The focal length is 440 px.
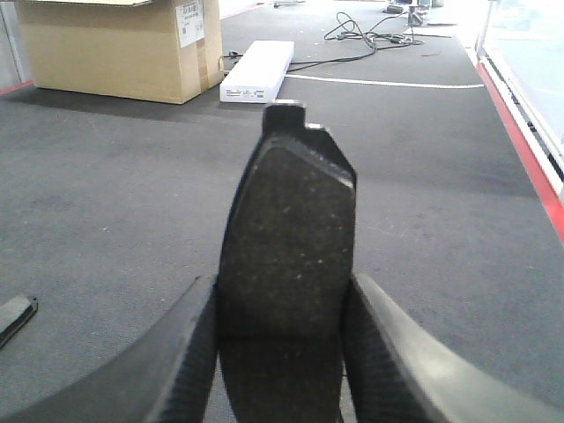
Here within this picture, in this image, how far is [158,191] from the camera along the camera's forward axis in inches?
27.80

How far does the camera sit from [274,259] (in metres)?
0.118

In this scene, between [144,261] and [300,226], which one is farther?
[144,261]

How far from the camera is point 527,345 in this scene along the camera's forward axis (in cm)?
43.2

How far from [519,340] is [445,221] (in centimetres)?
21.9

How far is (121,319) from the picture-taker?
0.465 metres

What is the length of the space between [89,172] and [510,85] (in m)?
1.042

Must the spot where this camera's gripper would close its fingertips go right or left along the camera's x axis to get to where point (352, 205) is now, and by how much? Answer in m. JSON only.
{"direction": "right", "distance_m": 0.020}

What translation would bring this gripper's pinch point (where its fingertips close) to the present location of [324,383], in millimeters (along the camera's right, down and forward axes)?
(13, 25, 8)

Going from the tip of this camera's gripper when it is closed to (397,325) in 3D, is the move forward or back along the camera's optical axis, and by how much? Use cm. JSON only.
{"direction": "back", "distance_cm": 3.1}

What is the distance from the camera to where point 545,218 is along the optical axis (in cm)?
63.7

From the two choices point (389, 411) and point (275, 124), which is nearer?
point (389, 411)

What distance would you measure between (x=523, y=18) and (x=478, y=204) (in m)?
0.766

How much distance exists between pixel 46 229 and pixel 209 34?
0.744 metres

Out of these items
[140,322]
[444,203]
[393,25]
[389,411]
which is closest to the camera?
[389,411]

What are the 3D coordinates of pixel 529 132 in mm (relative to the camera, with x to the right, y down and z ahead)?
(539, -141, 951)

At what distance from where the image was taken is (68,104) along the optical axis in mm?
1098

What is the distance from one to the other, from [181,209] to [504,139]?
0.664 meters

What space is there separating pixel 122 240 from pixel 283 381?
1.669 ft

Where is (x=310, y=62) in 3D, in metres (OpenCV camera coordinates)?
(0.103, -0.463, 1.492)

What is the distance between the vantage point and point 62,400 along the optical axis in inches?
2.50

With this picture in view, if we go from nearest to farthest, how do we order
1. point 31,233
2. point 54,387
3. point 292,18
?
point 54,387, point 31,233, point 292,18

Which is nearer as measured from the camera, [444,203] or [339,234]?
[339,234]

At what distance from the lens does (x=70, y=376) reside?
40.3 cm

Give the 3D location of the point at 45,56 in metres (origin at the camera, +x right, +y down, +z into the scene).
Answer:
(-0.613, -0.368, 1.149)

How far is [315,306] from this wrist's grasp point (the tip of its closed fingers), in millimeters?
10

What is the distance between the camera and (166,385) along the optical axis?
68 millimetres
